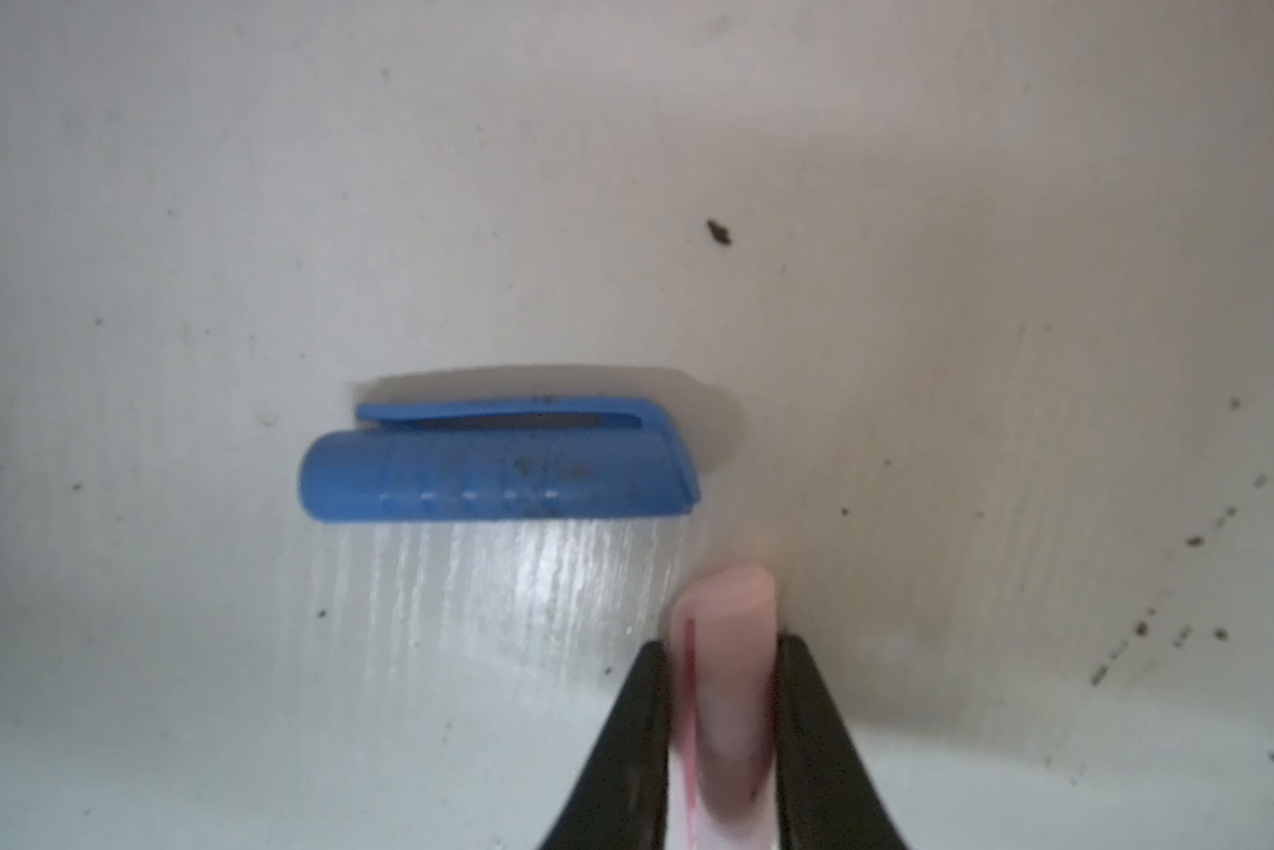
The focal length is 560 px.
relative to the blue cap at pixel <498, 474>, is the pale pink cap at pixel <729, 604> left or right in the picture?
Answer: Right.
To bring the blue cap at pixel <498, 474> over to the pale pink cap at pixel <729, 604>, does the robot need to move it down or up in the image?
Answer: Down.
